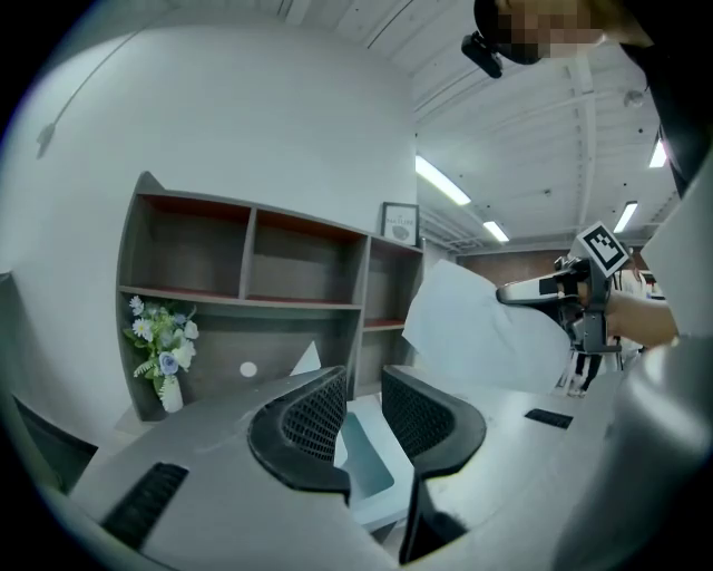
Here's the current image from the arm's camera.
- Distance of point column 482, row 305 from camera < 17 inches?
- yes
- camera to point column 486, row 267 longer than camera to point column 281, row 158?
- yes
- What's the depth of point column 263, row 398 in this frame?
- approximately 2.4 inches
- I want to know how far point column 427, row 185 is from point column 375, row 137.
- approximately 89.3 inches
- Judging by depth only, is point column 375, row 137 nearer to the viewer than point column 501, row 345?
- no
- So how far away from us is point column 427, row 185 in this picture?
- approximately 96.2 inches
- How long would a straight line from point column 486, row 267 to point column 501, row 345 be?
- approximately 212.6 inches
